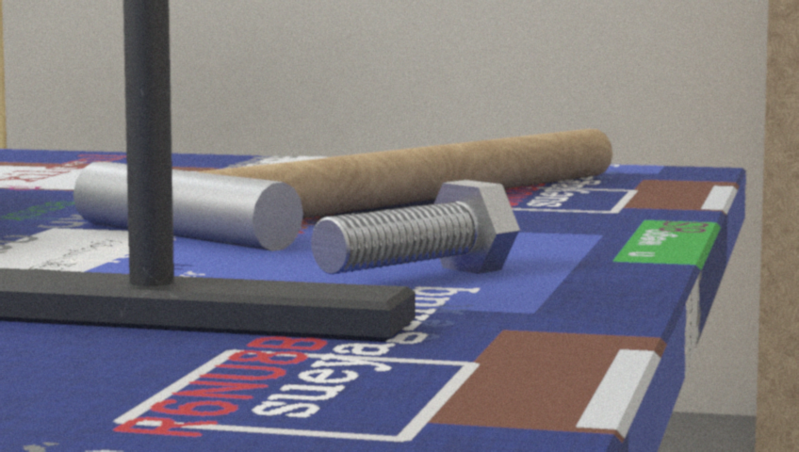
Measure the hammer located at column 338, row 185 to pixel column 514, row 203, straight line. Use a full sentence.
A straight line from the hammer located at column 338, row 185 to pixel column 514, row 203 would be 9.7 centimetres long.
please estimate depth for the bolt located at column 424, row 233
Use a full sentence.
The distance between the lens and the bolt located at column 424, row 233 is 61.1 centimetres.
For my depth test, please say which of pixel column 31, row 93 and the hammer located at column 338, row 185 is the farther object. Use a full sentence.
Seen from the camera, of pixel column 31, row 93 and the hammer located at column 338, row 185 the further one is pixel column 31, row 93.
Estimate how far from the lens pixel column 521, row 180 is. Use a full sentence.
The picture puts pixel column 521, row 180 at a depth of 86.7 centimetres.
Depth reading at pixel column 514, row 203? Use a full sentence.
From where the picture was taken, pixel column 514, row 203 is about 82.2 centimetres away.
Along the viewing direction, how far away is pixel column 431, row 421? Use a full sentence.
The picture puts pixel column 431, row 421 at a depth of 42.5 centimetres.
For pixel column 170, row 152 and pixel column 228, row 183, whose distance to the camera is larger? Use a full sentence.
Of pixel column 170, row 152 and pixel column 228, row 183, the camera is farther from pixel column 228, row 183.
